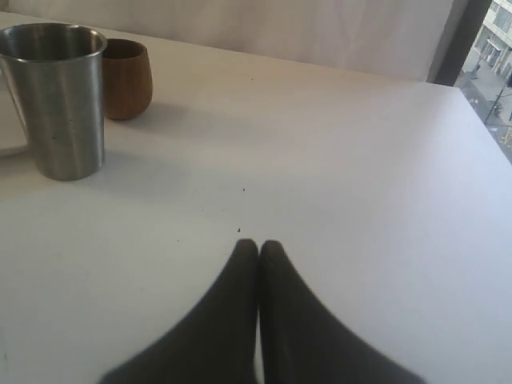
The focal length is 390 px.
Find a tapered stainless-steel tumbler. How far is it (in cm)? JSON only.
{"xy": [65, 86], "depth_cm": 30.1}
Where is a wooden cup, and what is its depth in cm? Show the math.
Pixel: (126, 70)
Edges: (126, 40), (129, 119)
Apparent size = √((129 − 126)² + (119 − 40)²) = 79 px
Physical size ≈ 9.0 cm
Depth = focal length × physical size / apparent size = 390 × 9.0 / 79 = 44.4 cm
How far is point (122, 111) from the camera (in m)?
0.439
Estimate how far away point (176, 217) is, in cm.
34.0
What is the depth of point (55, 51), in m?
0.350
